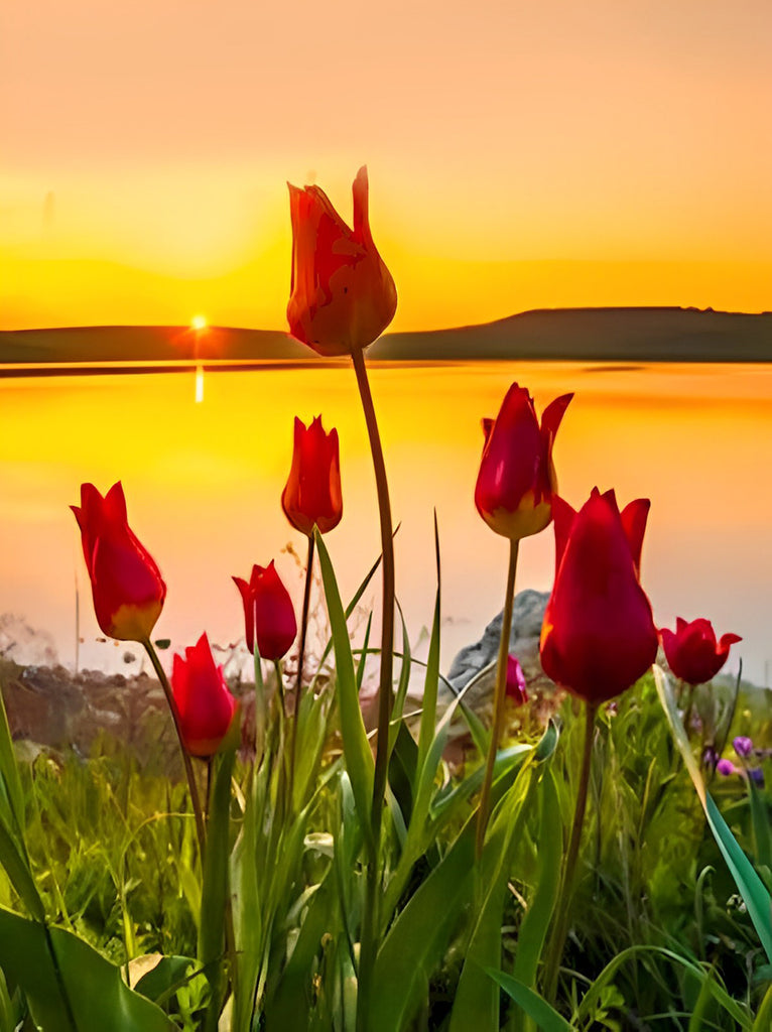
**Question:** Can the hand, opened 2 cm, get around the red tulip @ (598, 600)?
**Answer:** no

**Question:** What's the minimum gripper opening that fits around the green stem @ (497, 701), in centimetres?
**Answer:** 0.5 cm

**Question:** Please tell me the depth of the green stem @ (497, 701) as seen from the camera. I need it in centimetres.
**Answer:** 61.0 cm

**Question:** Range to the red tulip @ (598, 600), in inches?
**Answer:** 21.6 in

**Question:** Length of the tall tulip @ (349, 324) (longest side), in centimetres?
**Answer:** 30.2 cm

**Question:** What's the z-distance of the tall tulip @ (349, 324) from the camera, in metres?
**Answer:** 0.574 m

